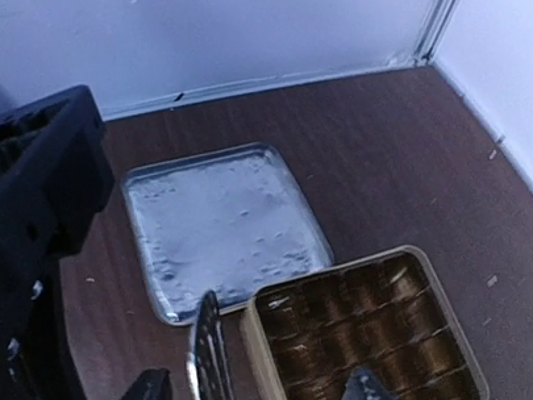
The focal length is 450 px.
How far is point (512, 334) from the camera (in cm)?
42.3
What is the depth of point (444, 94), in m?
0.68
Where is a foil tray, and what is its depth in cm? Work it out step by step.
Position in the image: (223, 220)
Opposite edges: (138, 253), (307, 205)
Size in the image = √((307 − 138)² + (253 − 205)²) = 176 px
Real size ≈ 19.1 cm
Depth = focal length × real size / size in the image = 450 × 19.1 / 176 = 48.8 cm
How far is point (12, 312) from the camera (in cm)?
8.1
